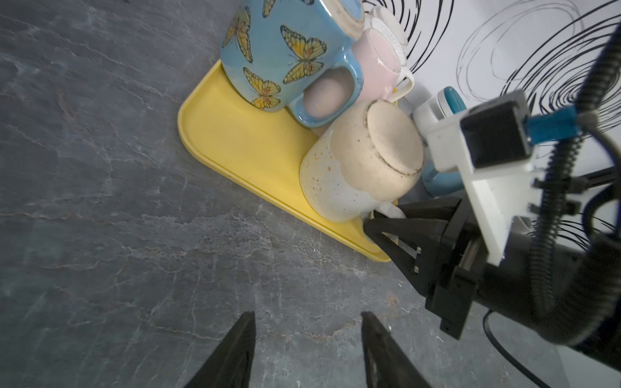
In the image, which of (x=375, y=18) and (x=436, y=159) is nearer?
(x=436, y=159)

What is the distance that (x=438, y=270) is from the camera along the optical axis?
16.5 cm

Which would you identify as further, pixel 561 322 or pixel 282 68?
pixel 282 68

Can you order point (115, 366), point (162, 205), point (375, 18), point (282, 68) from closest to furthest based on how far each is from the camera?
point (115, 366), point (162, 205), point (282, 68), point (375, 18)

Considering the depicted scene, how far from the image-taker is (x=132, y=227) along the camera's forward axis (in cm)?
14.3

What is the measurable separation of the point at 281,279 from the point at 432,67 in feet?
1.816

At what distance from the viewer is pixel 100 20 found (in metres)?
0.174

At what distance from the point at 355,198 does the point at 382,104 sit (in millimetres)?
78

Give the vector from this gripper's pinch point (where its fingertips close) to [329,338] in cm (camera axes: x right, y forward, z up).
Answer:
(2.0, 10.3, -6.9)

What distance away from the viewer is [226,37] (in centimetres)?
19.5

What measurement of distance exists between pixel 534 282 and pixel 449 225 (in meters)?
0.052

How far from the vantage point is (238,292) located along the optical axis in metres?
0.167

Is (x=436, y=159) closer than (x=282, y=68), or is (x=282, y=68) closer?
(x=436, y=159)

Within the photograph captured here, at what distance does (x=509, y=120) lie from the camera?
10.8cm

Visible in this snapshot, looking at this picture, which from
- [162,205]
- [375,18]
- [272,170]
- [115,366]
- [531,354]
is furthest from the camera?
[531,354]

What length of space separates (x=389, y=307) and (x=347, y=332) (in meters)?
0.071

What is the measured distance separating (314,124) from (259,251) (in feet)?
0.476

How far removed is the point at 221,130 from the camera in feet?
0.657

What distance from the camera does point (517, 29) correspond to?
1.375ft

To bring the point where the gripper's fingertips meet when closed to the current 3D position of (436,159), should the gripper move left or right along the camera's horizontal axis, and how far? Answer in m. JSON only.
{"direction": "right", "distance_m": 0.083}

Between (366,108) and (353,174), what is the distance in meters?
0.051

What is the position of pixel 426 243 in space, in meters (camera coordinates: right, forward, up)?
(0.090, 0.166, -0.033)

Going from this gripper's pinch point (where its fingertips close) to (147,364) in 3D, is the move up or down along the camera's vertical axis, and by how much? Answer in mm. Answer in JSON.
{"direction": "down", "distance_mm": 40}

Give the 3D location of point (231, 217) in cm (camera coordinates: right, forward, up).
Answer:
(-6.4, 18.3, -1.6)

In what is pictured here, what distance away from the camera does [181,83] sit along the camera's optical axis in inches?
7.73

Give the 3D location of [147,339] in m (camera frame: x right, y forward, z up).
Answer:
(-0.096, 0.130, -0.080)

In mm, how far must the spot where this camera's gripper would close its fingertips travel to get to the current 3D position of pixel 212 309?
93
